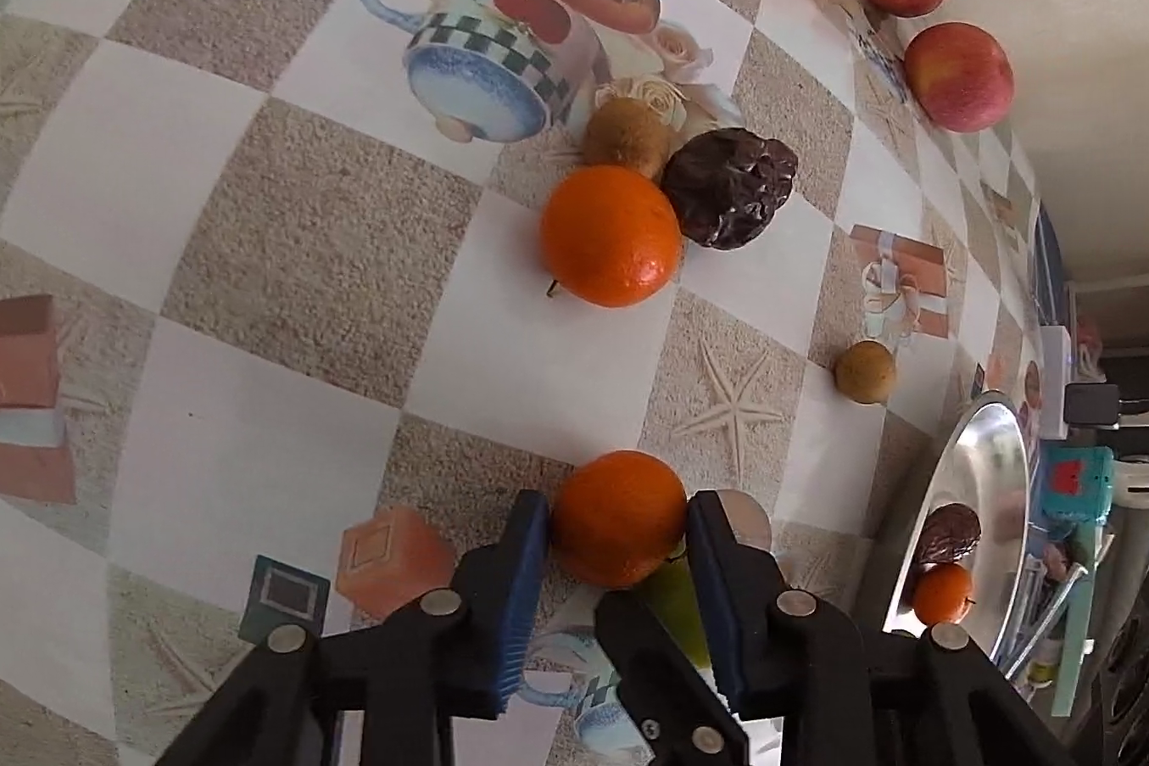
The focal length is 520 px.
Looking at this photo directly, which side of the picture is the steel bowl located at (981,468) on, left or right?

right

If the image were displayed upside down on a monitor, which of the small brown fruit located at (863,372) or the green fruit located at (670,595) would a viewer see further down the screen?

the small brown fruit

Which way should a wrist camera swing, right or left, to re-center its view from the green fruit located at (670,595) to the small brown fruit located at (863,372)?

right

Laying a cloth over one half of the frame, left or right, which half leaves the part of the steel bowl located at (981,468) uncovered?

left

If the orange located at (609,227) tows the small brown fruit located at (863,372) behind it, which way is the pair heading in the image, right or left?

left

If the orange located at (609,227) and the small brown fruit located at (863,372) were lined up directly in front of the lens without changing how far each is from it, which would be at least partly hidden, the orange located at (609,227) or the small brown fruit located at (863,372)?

the small brown fruit

